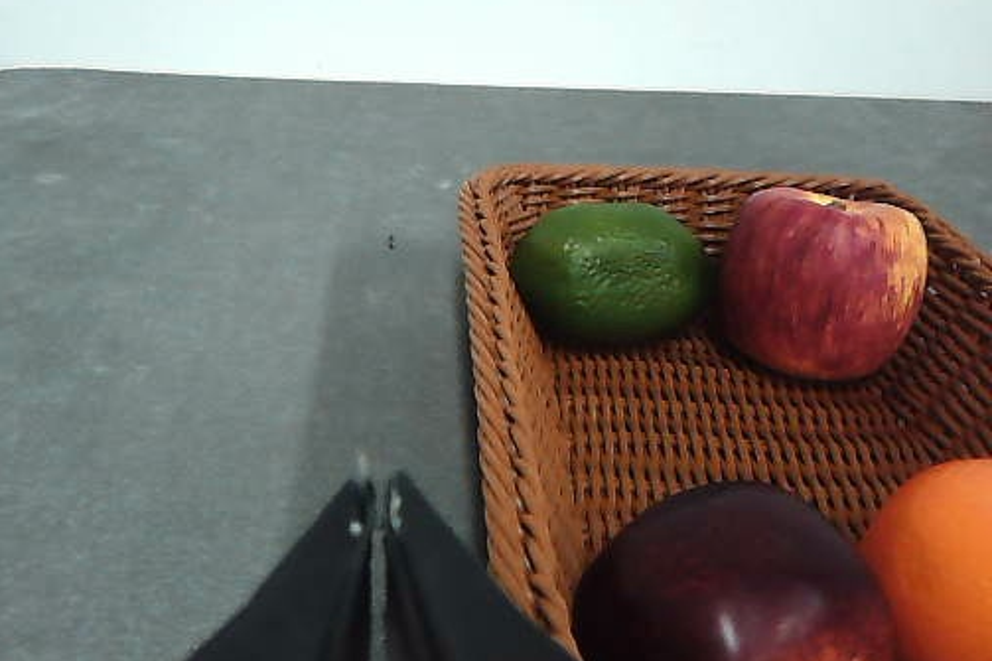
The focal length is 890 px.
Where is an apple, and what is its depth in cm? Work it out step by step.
Pixel: (823, 275)
Edges: (805, 375), (836, 200)
Span in pixels = √((836 - 805)² + (375 - 200)²) = 178 px
Actual span ≈ 6.6 cm
Depth = focal length · actual span / span in pixels = 890 · 6.6 / 178 = 33.0 cm
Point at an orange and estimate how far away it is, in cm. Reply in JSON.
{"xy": [927, 541], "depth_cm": 21.6}
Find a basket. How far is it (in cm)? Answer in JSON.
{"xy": [590, 433], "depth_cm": 32.6}
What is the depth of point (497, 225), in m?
0.359
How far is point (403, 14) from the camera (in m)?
0.711
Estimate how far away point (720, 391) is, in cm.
35.1
